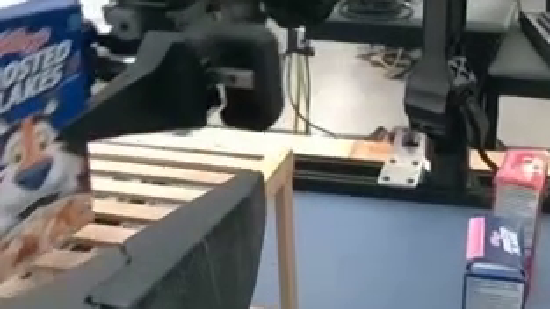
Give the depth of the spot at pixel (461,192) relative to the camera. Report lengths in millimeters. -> 674mm
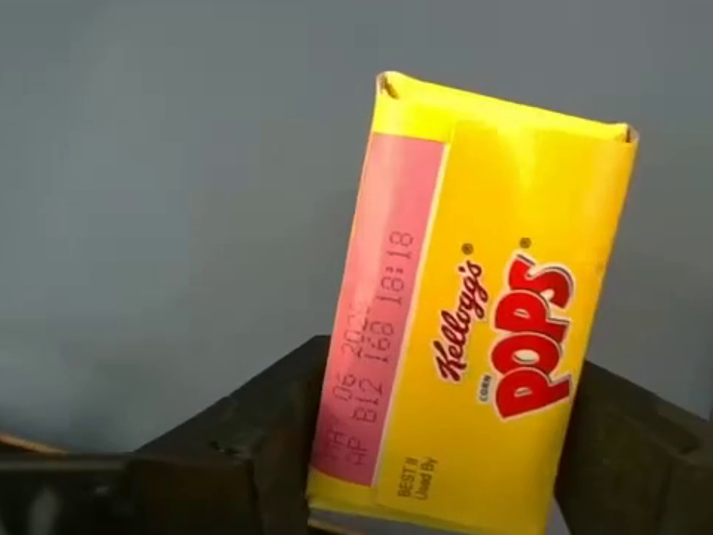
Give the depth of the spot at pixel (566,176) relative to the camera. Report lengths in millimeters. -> 65mm
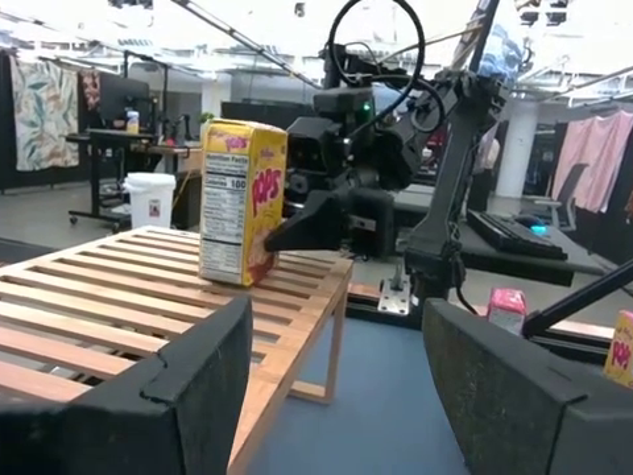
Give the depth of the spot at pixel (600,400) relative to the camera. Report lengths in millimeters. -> 60mm
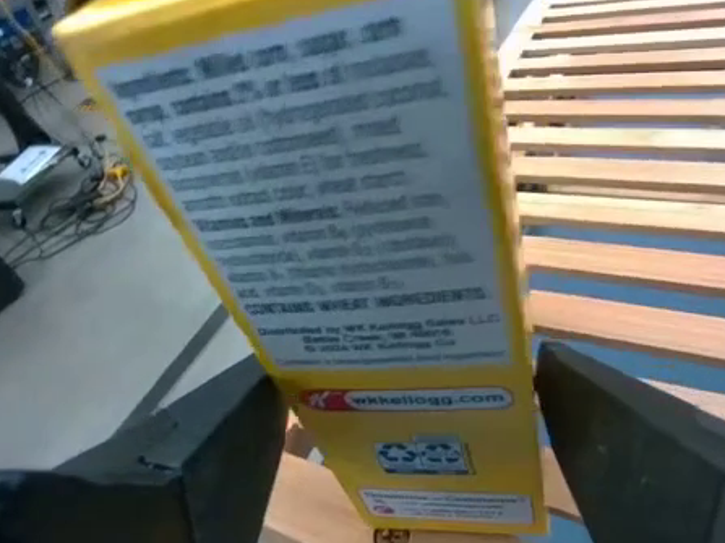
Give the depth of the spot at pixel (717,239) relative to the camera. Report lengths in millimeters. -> 174mm
